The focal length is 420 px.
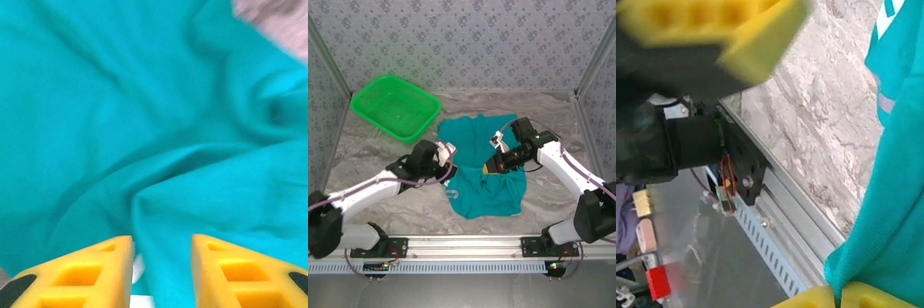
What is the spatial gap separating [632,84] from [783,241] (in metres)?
0.31

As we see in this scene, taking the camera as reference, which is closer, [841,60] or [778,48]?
[778,48]

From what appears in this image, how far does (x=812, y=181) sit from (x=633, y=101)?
234 millimetres

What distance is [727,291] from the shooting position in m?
0.62

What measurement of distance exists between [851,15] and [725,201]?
1.002 ft

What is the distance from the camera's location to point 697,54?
14.4 centimetres

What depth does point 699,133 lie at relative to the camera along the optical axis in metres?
0.50

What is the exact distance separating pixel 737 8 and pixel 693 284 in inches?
26.69

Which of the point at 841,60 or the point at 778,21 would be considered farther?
the point at 841,60

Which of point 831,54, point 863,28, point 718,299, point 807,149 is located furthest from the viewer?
point 718,299

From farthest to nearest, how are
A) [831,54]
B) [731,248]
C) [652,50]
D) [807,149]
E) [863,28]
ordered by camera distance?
[731,248], [807,149], [831,54], [863,28], [652,50]

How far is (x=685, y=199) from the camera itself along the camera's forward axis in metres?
0.72

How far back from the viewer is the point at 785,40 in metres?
0.16

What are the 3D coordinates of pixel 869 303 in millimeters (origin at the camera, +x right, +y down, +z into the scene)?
(20, 30, 81)

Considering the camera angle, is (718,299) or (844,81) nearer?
(844,81)

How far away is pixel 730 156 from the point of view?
51.6cm

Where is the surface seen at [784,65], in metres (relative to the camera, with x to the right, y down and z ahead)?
(0.015, -0.085, 0.400)

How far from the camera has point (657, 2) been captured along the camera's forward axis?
147 mm

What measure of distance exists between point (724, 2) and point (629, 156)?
1.074 feet

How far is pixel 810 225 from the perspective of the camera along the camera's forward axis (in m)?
0.40

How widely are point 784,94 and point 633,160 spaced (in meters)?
0.17

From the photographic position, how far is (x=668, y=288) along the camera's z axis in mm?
906

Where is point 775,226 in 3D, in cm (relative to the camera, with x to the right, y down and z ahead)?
(0.7, 8.0, 46.5)
